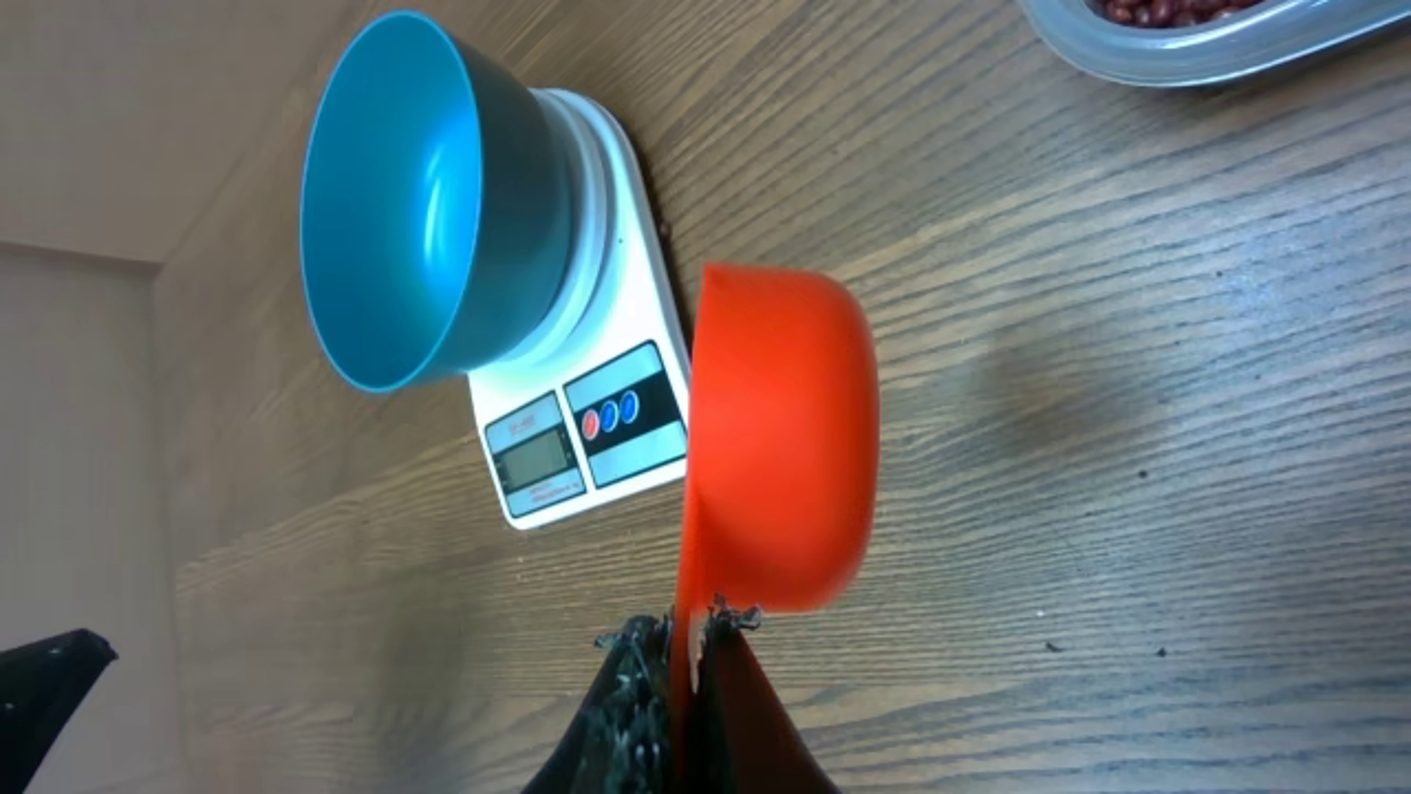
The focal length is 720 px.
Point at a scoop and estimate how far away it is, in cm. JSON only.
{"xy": [781, 448], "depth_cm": 10.3}
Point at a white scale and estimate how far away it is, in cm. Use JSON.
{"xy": [580, 398], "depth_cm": 35.5}
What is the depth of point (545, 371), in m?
0.369
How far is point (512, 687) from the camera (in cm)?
42.5
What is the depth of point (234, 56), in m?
0.588
